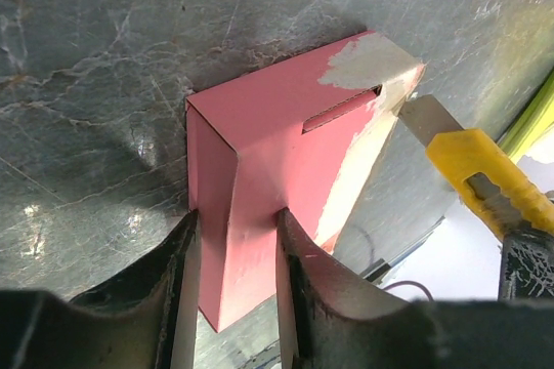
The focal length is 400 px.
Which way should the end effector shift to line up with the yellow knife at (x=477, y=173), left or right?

Pretty sure it's right.

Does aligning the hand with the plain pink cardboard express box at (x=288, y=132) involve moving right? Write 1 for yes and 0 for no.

1

